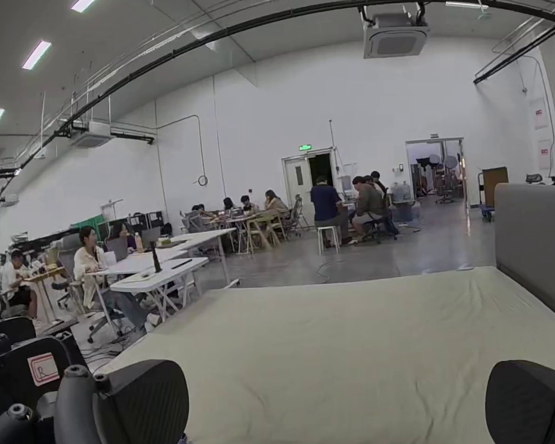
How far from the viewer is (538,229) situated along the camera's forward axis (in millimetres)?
733

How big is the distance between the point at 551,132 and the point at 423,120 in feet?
12.273

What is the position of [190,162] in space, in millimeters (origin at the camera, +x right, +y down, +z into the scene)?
(-2916, -1927, 8408)

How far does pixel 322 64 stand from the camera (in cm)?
670.0

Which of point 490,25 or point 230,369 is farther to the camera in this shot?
point 490,25

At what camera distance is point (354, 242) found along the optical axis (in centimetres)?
458.7

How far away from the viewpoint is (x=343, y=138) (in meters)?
6.854

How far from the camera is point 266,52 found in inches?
265.84

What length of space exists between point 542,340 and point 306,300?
3.769 ft

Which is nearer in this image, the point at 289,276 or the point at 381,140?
the point at 289,276

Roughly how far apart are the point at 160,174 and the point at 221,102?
325.3cm

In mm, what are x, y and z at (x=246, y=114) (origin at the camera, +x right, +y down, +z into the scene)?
(-1024, -3196, 7599)

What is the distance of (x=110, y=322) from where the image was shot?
90.71 inches

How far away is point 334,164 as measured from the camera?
7.002 metres

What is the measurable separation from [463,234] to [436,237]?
51.5 centimetres

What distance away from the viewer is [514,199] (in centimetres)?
93.4

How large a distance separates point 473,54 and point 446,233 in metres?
5.786

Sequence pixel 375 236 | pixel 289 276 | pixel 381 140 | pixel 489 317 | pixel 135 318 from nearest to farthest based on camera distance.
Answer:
pixel 489 317
pixel 135 318
pixel 289 276
pixel 375 236
pixel 381 140

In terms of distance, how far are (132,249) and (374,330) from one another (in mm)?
2784

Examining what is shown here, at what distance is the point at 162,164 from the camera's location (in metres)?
8.783

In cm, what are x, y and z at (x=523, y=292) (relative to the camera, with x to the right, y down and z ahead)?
(111.8, 32.5, 81.9)

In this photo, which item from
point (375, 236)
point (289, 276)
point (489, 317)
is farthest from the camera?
point (375, 236)

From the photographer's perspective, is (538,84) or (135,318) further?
(538,84)
